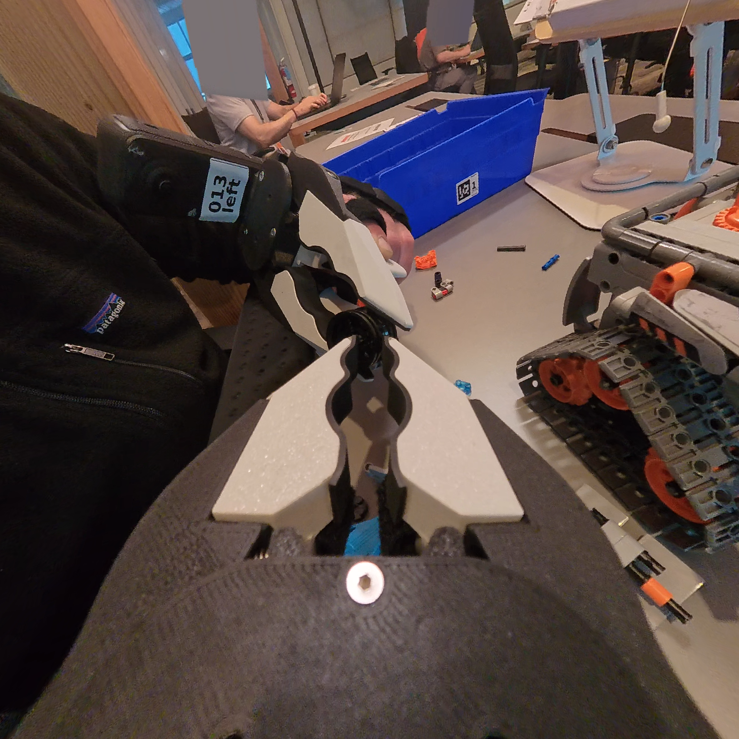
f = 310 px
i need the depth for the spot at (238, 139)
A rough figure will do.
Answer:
195 centimeters
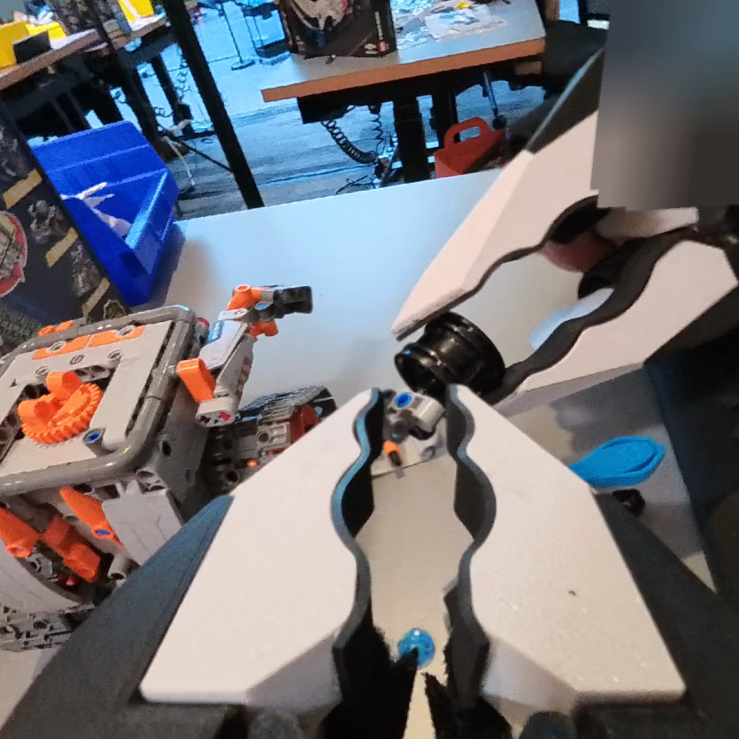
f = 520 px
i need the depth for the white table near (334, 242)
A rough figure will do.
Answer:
53 centimeters
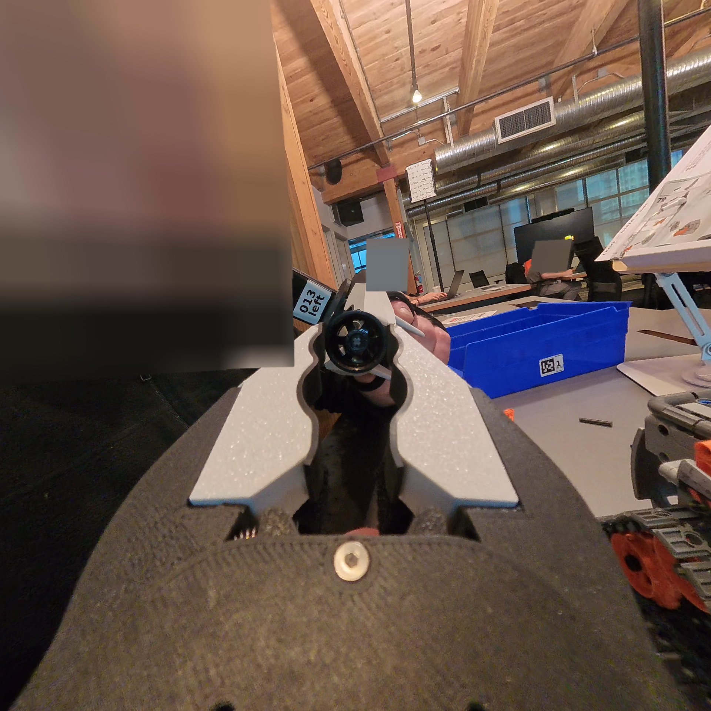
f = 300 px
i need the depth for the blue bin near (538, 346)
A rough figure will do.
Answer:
47 centimeters
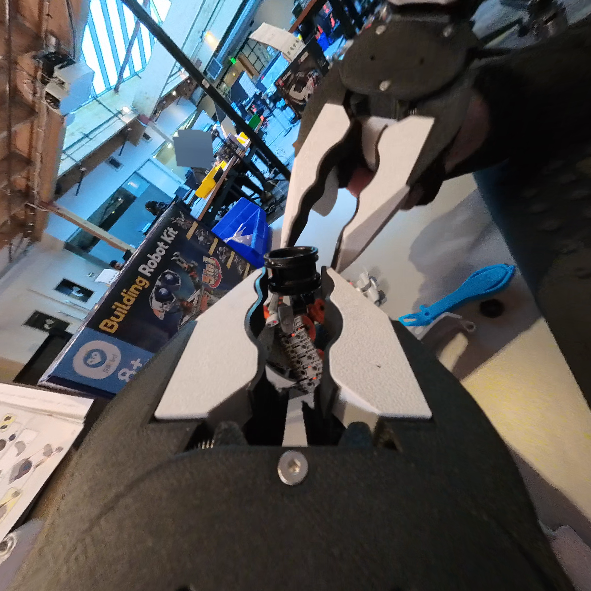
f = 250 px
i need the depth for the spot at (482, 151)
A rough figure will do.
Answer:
21 centimeters
